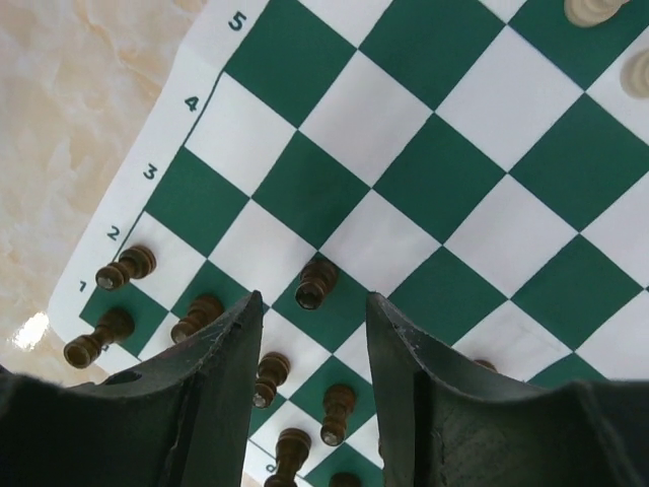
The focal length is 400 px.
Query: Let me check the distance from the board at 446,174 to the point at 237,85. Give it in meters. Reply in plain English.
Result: My estimate is 0.090 meters.
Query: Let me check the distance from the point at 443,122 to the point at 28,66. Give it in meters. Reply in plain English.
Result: My estimate is 0.178 meters.
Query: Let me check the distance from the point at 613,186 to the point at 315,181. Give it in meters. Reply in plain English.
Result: My estimate is 0.113 meters.
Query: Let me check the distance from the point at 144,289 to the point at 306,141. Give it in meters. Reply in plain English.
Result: My estimate is 0.109 meters.
